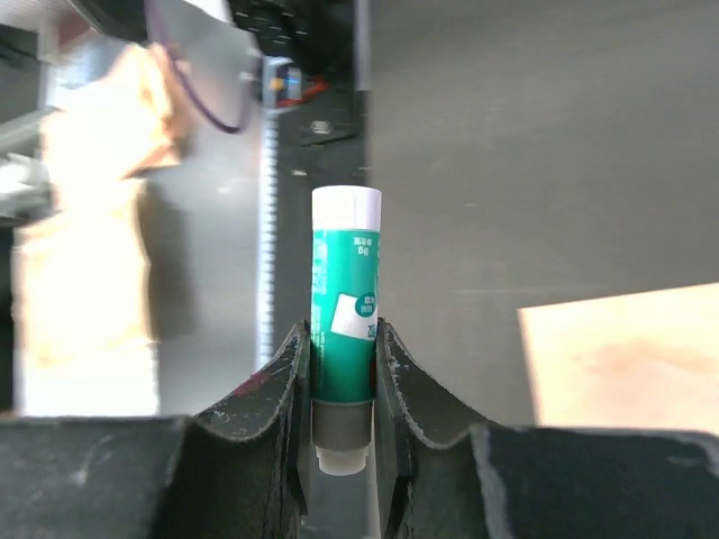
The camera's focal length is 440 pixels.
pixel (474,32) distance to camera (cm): 40.1
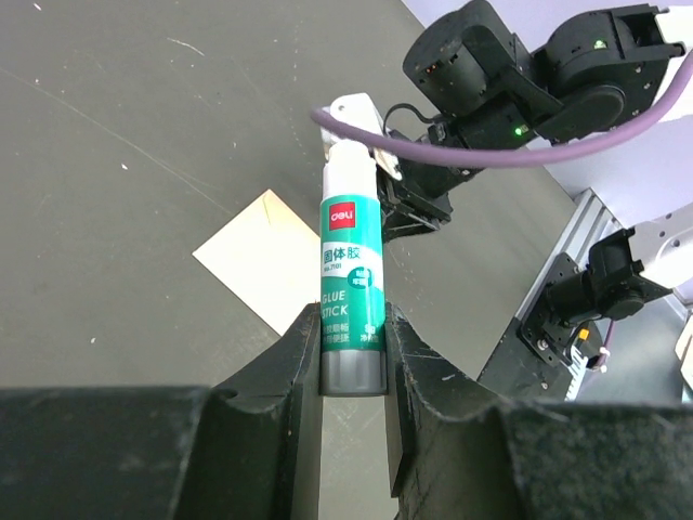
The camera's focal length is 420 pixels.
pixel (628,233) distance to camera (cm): 48.2
